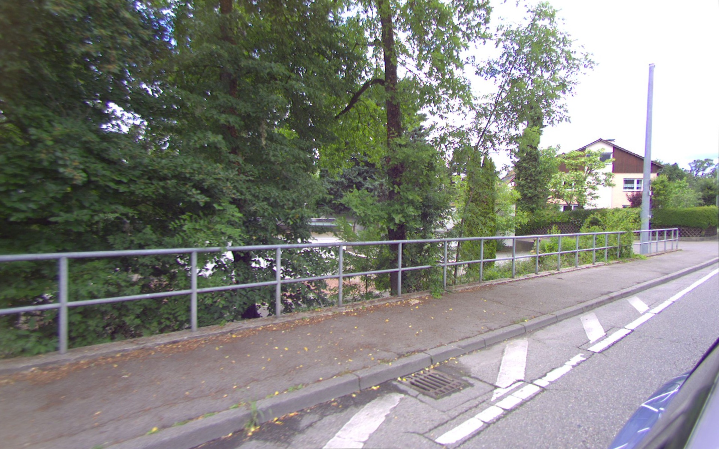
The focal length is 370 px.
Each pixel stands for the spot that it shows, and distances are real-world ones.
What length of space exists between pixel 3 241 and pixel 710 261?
732 inches

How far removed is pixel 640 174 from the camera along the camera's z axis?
36851mm

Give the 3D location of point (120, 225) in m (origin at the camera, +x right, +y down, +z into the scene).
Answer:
(-2.93, 0.06, 4.65)

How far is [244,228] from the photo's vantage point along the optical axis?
5.44 metres

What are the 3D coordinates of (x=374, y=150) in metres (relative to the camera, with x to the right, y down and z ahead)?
(0.59, -2.02, 11.16)

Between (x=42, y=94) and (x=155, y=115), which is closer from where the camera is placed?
(x=42, y=94)

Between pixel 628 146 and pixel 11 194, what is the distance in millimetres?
45584

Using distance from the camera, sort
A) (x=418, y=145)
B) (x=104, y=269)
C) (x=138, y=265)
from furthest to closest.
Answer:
(x=418, y=145)
(x=138, y=265)
(x=104, y=269)

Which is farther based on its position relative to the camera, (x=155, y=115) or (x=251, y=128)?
(x=251, y=128)

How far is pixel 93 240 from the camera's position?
4.41 meters

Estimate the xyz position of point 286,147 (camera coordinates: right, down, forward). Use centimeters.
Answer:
(-113, -116, 615)

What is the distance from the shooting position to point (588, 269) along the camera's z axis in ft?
34.0

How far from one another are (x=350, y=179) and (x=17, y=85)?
76.2 feet

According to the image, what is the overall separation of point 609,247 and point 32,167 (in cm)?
1550

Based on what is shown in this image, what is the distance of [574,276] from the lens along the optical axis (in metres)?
9.23

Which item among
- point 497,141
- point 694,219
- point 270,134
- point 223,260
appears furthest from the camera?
point 694,219

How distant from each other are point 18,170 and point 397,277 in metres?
6.27

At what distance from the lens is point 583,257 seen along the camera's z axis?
12.0 meters

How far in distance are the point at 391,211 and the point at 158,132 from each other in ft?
14.5

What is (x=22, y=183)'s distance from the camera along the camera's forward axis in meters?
3.70

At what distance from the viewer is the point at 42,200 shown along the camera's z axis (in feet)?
12.2

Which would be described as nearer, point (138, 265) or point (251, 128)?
point (138, 265)

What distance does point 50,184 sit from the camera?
12.3 ft
